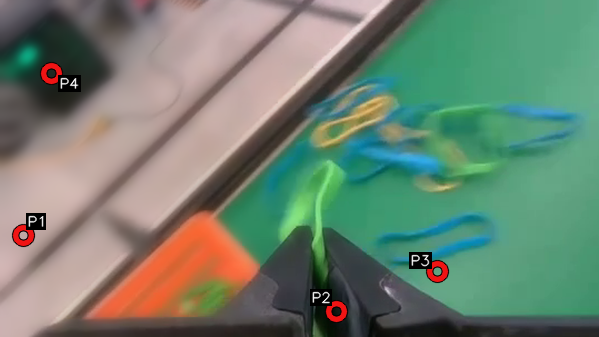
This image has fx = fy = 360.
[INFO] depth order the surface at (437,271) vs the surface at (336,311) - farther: The surface at (437,271).
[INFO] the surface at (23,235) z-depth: 1.72 m.
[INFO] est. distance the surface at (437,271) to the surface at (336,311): 0.18 m.
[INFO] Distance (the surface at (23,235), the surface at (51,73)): 1.04 m.
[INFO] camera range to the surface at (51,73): 2.17 m.
